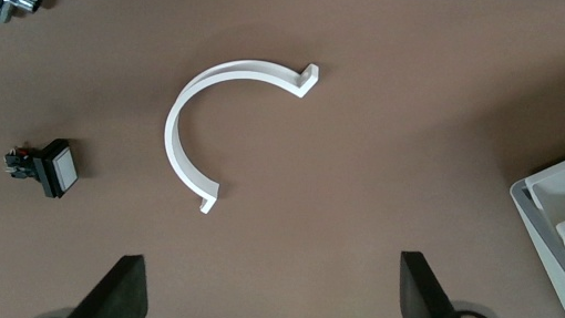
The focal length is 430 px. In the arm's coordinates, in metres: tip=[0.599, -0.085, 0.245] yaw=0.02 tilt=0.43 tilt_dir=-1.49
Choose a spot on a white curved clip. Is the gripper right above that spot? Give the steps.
White curved clip: pixel (172, 137)
Spot straight below the gripper: (281, 31)
Error right in the image ≈ -0.108 m
Error up in the image ≈ -0.097 m
Image right, in the arm's axes = (cos(yaw), sin(yaw)) = (cos(0.02), sin(0.02)) = (1.000, 0.020)
Image up, in the arm's axes = (-sin(yaw), cos(yaw)) = (-0.020, 1.000)
Move = error right × image right + error up × image up = -0.108 × (1.000, 0.020) + (-0.097) × (-0.020, 1.000) = (-0.106, -0.099) m
Target = tip + move = (0.599, -0.085) + (-0.106, -0.099) = (0.493, -0.184) m
Length of the move = √((-0.106)² + (-0.099)²) = 0.145 m
Lined up (within 0.02 m)? 0.145 ≥ 0.02, so no
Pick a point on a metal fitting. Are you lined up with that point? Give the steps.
Metal fitting: pixel (9, 2)
Spot straight below the gripper: (281, 31)
Error right in the image ≈ -0.220 m
Error up in the image ≈ 0.036 m
Image right, in the arm's axes = (cos(yaw), sin(yaw)) = (cos(0.02), sin(0.02)) = (1.000, 0.020)
Image up, in the arm's axes = (-sin(yaw), cos(yaw)) = (-0.020, 1.000)
Move = error right × image right + error up × image up = -0.220 × (1.000, 0.020) + 0.036 × (-0.020, 1.000) = (-0.221, 0.032) m
Target = tip + move = (0.599, -0.085) + (-0.221, 0.032) = (0.378, -0.053) m
Length of the move = √((-0.221)² + 0.032²) = 0.223 m
Lined up (within 0.02 m)? 0.223 ≥ 0.02, so no
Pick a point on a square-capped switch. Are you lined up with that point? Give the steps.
Square-capped switch: pixel (50, 166)
Spot straight below the gripper: (281, 31)
Error right in the image ≈ -0.225 m
Error up in the image ≈ -0.118 m
Image right, in the arm's axes = (cos(yaw), sin(yaw)) = (cos(0.02), sin(0.02)) = (1.000, 0.020)
Image up, in the arm's axes = (-sin(yaw), cos(yaw)) = (-0.020, 1.000)
Move = error right × image right + error up × image up = -0.225 × (1.000, 0.020) + (-0.118) × (-0.020, 1.000) = (-0.223, -0.122) m
Target = tip + move = (0.599, -0.085) + (-0.223, -0.122) = (0.376, -0.207) m
Length of the move = √((-0.223)² + (-0.122)²) = 0.254 m
Lined up (within 0.02 m)? 0.254 ≥ 0.02, so no
